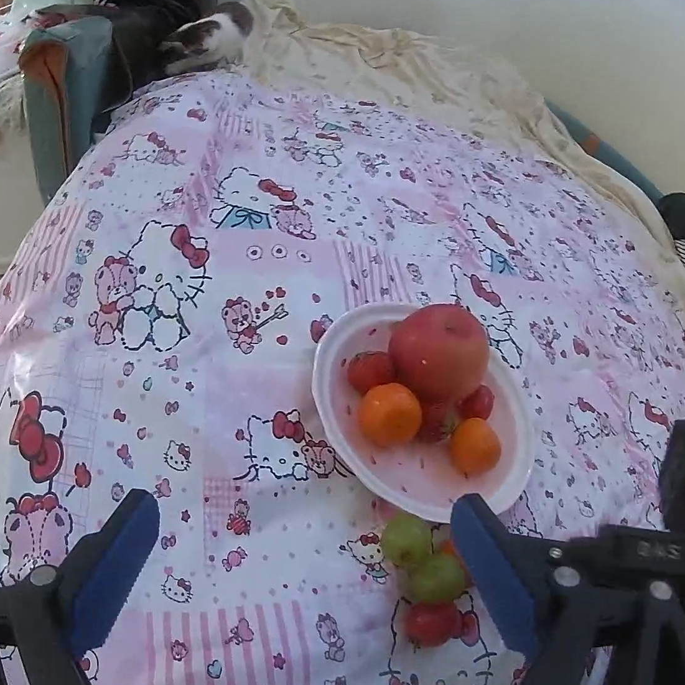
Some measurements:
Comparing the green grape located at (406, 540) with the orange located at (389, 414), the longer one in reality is the orange.
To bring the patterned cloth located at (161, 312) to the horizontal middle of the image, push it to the right.
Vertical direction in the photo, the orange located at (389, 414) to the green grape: down.
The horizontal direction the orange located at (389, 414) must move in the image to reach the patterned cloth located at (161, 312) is left.
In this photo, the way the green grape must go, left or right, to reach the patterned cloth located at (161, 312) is left.
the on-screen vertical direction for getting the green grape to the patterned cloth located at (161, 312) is up
